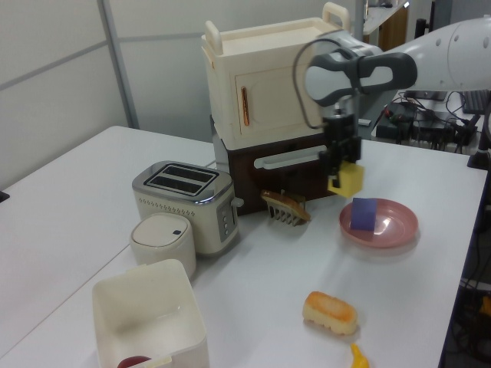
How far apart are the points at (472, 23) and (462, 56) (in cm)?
5.6
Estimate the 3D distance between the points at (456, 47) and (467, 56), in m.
0.025
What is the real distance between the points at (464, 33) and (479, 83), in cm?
7.8
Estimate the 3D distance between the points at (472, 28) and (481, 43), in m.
0.035
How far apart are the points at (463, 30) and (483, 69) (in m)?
0.073
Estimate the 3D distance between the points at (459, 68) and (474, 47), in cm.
3.8
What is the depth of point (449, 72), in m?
0.729
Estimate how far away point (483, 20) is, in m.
0.698
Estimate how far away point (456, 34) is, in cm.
71.6
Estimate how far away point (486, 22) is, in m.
0.686
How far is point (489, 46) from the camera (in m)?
0.666
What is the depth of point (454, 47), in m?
0.712
